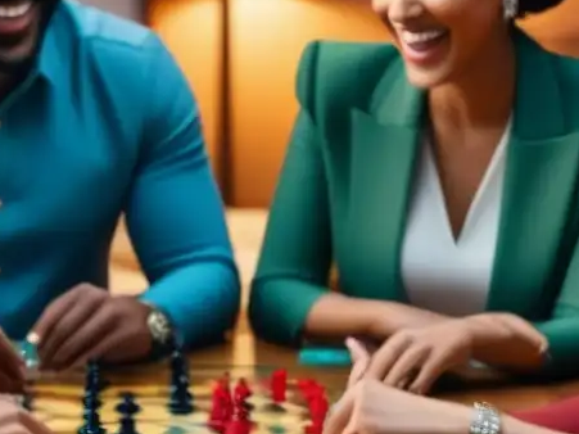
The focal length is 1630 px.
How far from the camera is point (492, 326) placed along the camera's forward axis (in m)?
2.04

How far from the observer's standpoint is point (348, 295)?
238 cm

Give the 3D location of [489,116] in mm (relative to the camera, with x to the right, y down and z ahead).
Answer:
(287, -145, 2388)

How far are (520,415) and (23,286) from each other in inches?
35.0

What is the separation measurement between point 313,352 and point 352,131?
0.39m

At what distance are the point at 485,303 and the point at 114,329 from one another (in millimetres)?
556

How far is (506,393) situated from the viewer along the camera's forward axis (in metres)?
2.01

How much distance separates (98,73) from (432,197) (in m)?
0.53

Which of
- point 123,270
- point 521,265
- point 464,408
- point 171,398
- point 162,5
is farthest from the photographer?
point 162,5

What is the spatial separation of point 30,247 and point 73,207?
9 cm

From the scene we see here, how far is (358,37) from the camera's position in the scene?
4624 millimetres

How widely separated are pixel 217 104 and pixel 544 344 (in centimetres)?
267

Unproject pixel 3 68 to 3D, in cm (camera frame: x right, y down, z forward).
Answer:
(-41, -21, 234)

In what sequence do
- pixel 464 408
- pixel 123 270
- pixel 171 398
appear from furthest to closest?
pixel 123 270 > pixel 171 398 > pixel 464 408

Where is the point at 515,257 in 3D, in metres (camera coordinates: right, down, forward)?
(0.31, 0.06, 2.30)

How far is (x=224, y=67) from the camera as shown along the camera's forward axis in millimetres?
4685

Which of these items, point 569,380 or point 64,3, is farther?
point 64,3

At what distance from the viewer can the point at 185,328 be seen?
221cm

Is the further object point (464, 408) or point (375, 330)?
point (375, 330)

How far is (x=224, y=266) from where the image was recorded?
236cm

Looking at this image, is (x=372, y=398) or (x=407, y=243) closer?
(x=372, y=398)

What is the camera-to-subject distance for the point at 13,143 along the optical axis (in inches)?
92.6

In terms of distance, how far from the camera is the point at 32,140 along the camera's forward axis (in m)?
2.36
